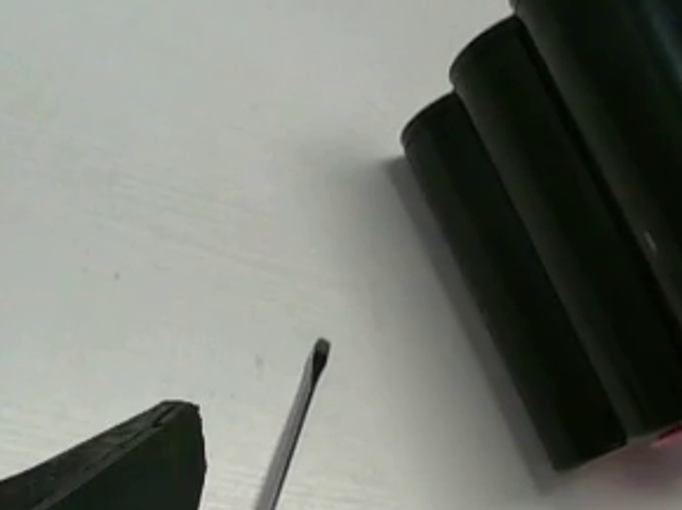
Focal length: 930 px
What's the camera's distance to point x=372, y=85?
Point x=372, y=85 sits about 51.8 cm away.
What's the camera's distance to point x=412, y=106?
Point x=412, y=106 sits about 51.9 cm away.
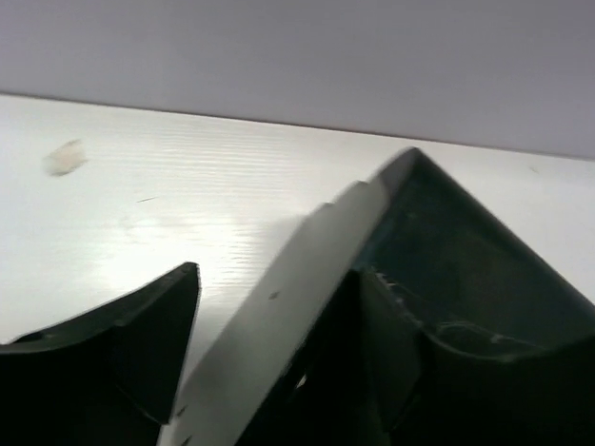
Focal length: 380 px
What's the camera's distance to point x=66, y=15?
Point x=66, y=15 sits about 22.1 cm away.
What's the camera's distance to point x=102, y=300?
Point x=102, y=300 sits about 28.2 cm away.
